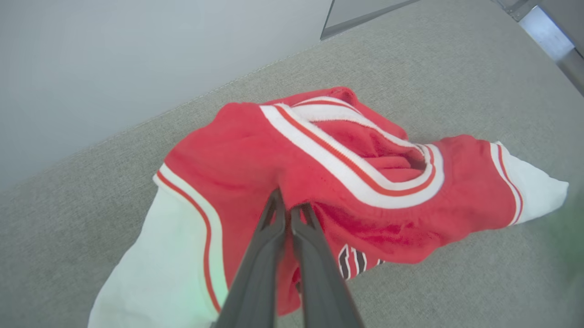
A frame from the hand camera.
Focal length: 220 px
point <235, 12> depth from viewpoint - 12.4 inches
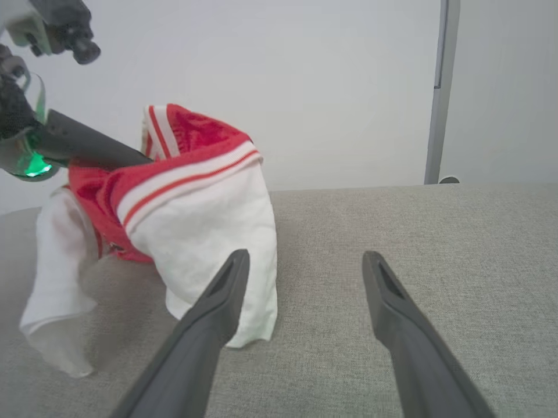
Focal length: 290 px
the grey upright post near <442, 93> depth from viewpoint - 19.7 inches
